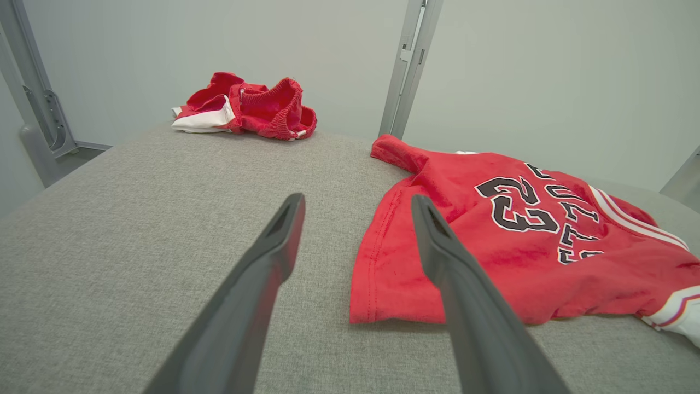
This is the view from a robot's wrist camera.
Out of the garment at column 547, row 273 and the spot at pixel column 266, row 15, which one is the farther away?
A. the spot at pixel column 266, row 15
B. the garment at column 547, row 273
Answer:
A
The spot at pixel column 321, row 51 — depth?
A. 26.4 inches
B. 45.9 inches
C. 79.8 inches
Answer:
A
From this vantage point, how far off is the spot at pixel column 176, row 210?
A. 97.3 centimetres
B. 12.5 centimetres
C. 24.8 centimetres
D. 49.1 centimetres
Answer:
C
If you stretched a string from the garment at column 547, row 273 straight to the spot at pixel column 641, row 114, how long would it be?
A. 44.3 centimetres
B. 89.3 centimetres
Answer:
B
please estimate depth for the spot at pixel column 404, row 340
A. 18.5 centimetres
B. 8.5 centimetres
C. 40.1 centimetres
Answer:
A
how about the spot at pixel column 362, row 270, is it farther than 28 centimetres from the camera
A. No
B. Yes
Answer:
A
